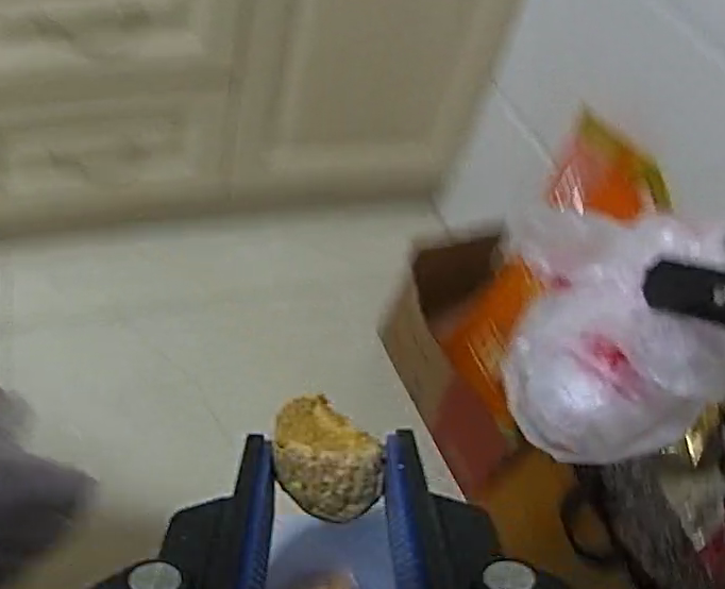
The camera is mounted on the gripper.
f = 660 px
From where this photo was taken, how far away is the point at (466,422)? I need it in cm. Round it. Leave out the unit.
82
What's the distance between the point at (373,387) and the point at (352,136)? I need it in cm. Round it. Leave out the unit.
40
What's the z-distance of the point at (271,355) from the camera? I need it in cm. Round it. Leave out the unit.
97
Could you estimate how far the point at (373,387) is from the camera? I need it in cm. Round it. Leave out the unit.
98
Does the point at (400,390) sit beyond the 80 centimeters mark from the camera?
yes
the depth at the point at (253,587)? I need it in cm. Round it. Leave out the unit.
8
